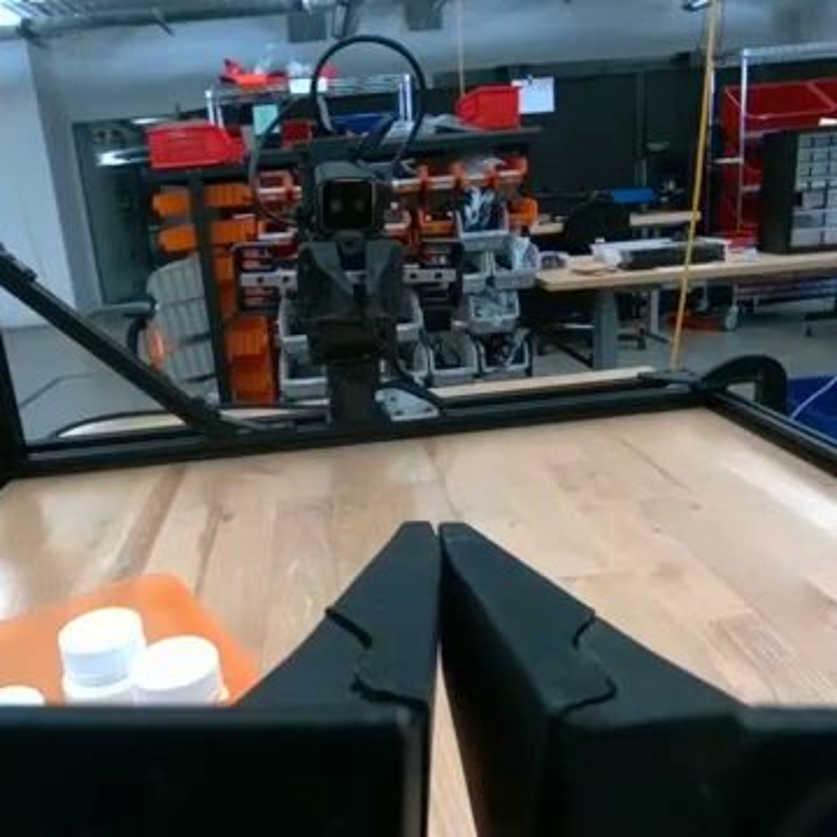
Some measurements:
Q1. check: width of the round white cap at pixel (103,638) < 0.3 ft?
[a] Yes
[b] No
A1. a

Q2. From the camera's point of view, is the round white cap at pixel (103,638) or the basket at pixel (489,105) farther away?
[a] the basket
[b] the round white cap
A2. a

